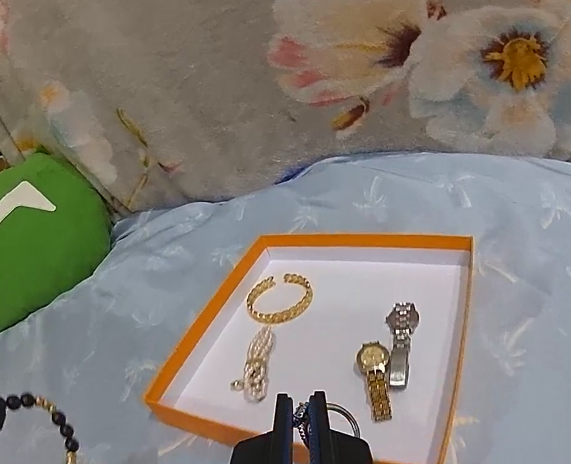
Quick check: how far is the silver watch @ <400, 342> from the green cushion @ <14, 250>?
Approx. 55.1 cm.
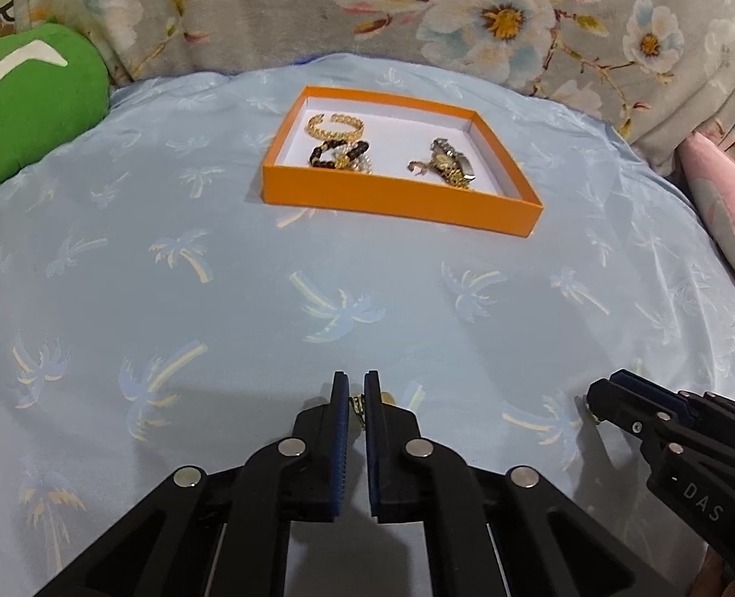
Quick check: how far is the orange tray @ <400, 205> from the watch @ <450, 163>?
Approx. 9.6 cm.
